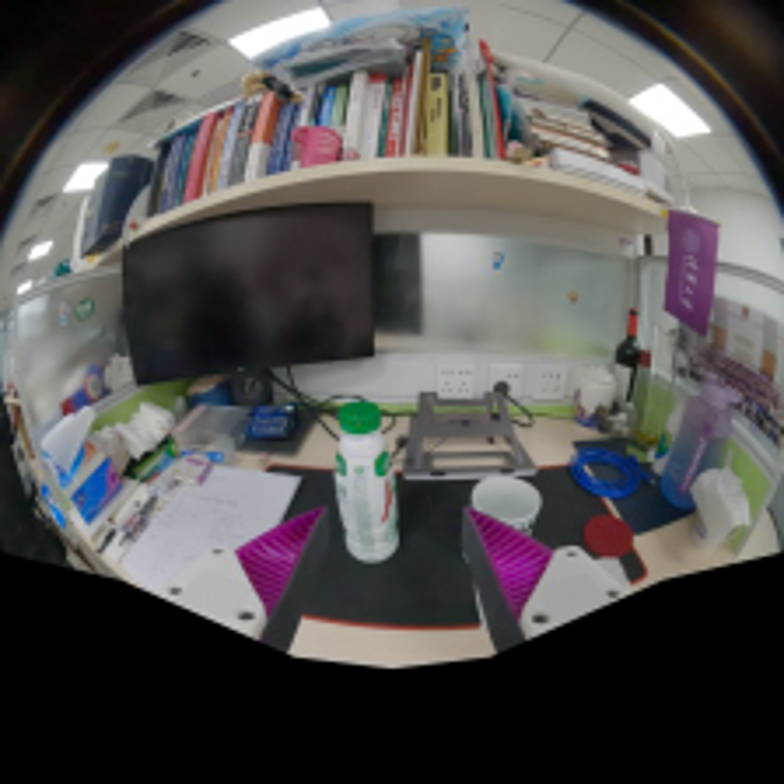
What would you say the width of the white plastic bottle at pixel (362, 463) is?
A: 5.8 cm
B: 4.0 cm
A
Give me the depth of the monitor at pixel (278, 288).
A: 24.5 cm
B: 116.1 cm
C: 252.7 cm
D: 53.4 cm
D
